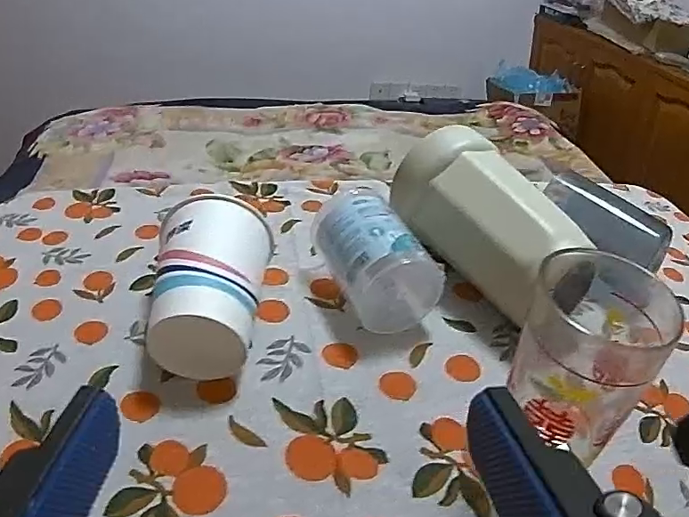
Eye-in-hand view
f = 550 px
Tap the striped paper cup seen at (208, 286) on its right side, camera view. Does the striped paper cup seen at (208, 286) end up closer or farther, relative to the cream tumbler seen at (489, 215)? Farther.
If a robot asked for the item further right, in the camera's view, chose wrongly, which did it take, the striped paper cup seen at (208, 286) or the cream tumbler seen at (489, 215)? The striped paper cup.
